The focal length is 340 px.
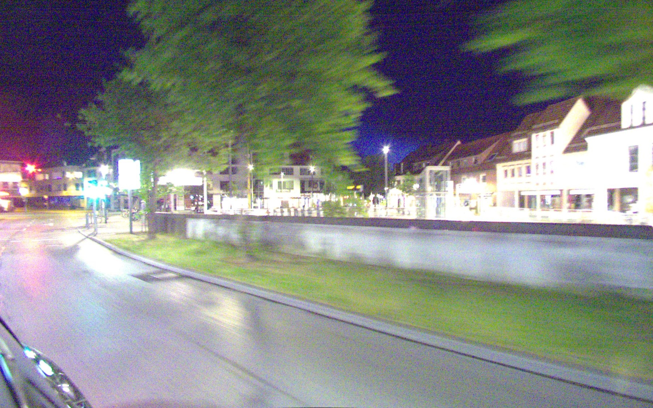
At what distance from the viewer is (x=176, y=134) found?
11.8 m

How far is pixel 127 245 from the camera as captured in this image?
1120cm

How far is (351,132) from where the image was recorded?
8.48m

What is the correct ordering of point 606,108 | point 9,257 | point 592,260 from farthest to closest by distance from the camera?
point 606,108, point 9,257, point 592,260

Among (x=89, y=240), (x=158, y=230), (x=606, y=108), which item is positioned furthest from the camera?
(x=606, y=108)

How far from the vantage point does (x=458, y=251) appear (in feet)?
20.6

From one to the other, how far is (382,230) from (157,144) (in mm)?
10454

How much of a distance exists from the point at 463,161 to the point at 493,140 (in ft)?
16.7

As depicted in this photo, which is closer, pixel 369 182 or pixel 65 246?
pixel 65 246

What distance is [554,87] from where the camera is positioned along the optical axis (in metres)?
3.52

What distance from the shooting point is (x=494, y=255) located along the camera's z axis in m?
5.94

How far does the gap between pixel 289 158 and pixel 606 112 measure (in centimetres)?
3313

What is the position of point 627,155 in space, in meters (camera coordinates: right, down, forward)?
(23.94, -3.59, 26.54)

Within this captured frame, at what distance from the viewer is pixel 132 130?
12.7 metres

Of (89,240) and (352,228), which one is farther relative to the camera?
(89,240)

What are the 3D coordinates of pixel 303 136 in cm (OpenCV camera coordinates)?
(-40, -143, 754)

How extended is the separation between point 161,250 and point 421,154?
6070 centimetres

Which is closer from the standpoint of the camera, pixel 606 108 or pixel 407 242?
pixel 407 242

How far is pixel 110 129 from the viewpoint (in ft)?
41.5

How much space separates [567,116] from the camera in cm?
3259

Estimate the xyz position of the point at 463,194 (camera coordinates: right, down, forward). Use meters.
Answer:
(20.39, -1.13, 48.66)

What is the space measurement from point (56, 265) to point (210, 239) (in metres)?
4.10

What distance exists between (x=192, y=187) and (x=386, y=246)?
5418cm
